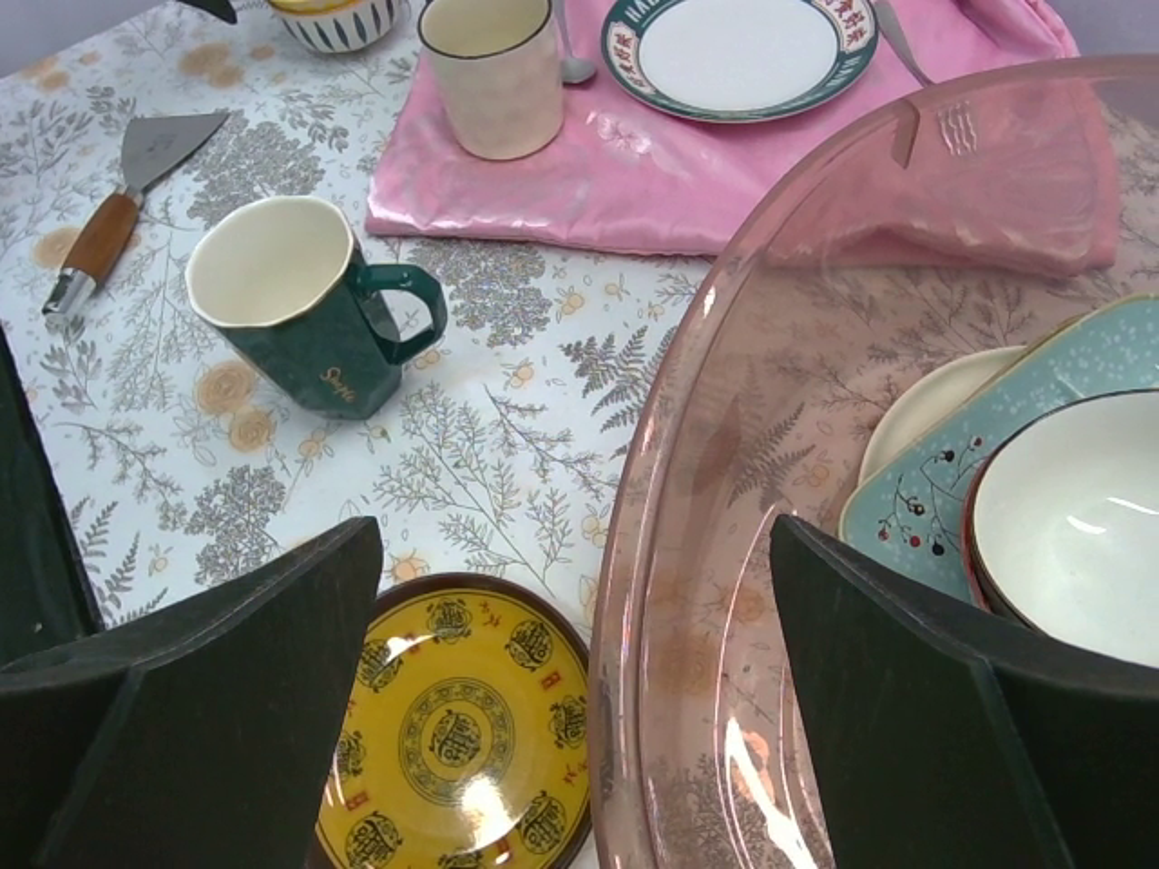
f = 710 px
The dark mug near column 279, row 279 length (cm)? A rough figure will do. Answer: roughly 12 cm
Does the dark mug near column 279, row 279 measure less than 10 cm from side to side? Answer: yes
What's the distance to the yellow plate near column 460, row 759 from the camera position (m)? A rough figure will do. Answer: roughly 0.32 m
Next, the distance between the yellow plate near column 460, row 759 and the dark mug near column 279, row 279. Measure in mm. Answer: roughly 243 mm
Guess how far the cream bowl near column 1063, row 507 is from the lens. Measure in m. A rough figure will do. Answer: roughly 0.27 m
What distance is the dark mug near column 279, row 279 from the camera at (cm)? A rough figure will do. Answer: roughly 35 cm
